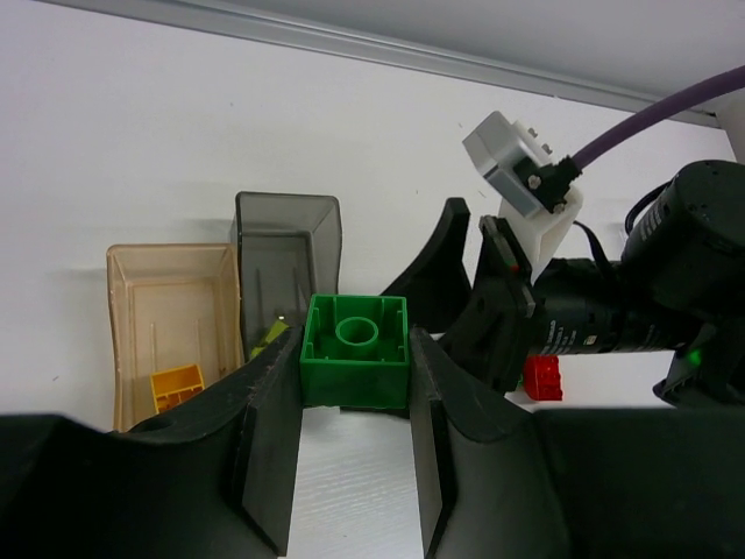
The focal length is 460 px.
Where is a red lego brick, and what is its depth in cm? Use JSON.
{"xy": [541, 377], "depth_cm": 44.4}
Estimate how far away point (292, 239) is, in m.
0.410
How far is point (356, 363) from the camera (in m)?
0.131
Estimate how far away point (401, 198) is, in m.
0.471
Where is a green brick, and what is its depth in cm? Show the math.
Pixel: (355, 344)
Opposite edges: (353, 405), (356, 295)
Size in pixels = sqrt((356 - 353)^2 + (405 - 295)^2) = 110 px
Real size ≈ 3.6 cm
Depth = focal length * real size / size in pixels = 460 * 3.6 / 110 = 15.1 cm
